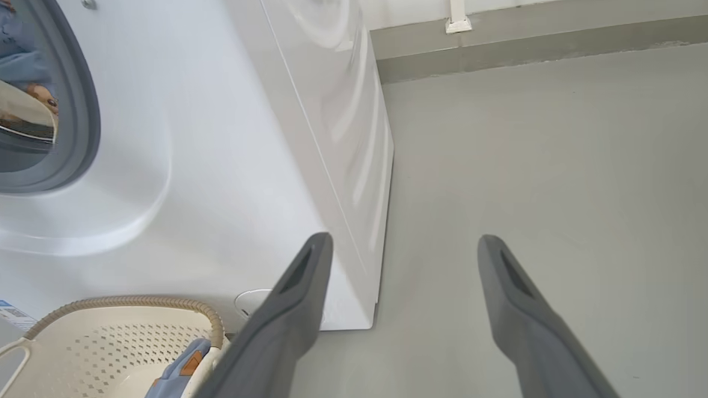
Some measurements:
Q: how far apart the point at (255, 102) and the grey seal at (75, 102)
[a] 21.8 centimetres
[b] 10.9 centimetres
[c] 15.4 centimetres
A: [c]
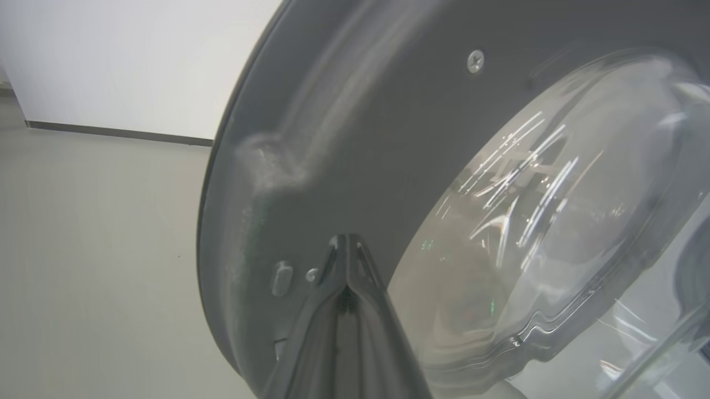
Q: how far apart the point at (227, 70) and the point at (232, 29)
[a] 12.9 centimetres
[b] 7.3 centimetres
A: [a]
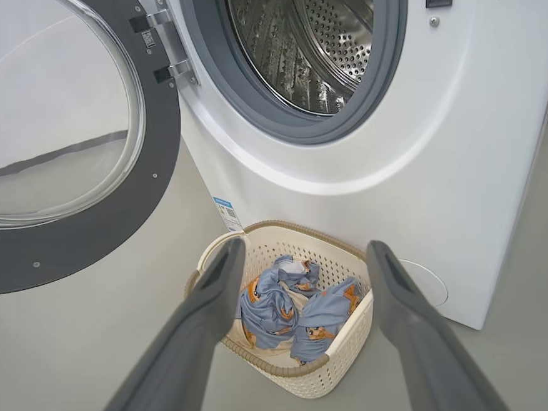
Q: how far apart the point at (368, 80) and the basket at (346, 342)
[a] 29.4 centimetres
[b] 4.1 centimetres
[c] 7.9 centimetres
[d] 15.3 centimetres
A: [a]
